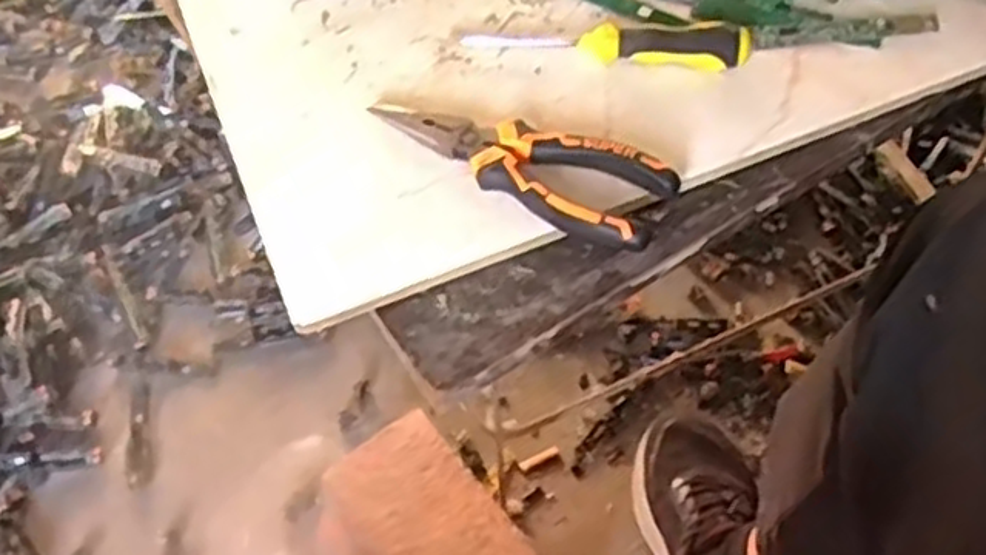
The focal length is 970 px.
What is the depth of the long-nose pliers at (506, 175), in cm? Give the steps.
Edge pixels: (372, 106), (672, 198)
Real size parallel to the image plane ≈ 15.3 cm
Size in pixels = √((672 - 372)² + (198 - 106)²) = 314 px
Distance from the camera = focal length × real size / size in pixels = 970 × 15.3 / 314 = 47.3 cm
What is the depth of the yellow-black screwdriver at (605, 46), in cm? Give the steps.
Edge pixels: (460, 42), (753, 42)
Real size parallel to the image plane ≈ 15.6 cm
Size in pixels = 753 - 460 = 293 px
Distance from the camera = focal length × real size / size in pixels = 970 × 15.6 / 293 = 51.6 cm
